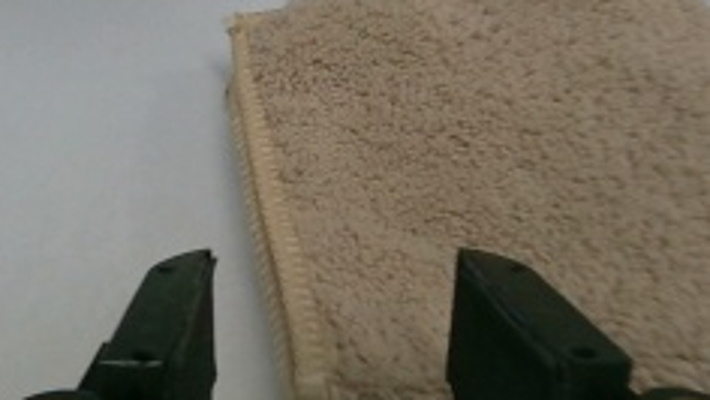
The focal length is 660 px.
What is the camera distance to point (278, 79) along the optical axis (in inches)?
7.04

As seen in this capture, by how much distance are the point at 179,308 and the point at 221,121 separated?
0.110 meters

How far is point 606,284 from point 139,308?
0.303 feet

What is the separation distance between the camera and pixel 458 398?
0.095 meters

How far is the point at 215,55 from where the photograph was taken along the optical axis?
20.2 cm

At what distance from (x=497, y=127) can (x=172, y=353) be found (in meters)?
0.118

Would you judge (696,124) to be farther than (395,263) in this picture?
Yes

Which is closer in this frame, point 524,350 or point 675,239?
point 524,350

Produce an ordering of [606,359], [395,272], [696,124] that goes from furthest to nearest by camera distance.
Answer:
[696,124], [395,272], [606,359]

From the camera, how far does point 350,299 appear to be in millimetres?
129

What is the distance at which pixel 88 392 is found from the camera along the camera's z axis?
0.221ft

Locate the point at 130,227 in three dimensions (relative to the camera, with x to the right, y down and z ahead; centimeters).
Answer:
(-5.8, 0.7, 16.4)

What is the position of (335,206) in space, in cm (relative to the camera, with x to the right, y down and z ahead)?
(-0.5, 0.2, 15.6)

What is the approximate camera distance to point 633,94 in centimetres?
17.5

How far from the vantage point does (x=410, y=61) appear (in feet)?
0.591

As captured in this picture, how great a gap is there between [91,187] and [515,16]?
0.411 feet

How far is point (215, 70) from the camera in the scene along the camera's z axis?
0.198 m

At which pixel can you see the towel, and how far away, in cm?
[546, 154], 16.5 cm
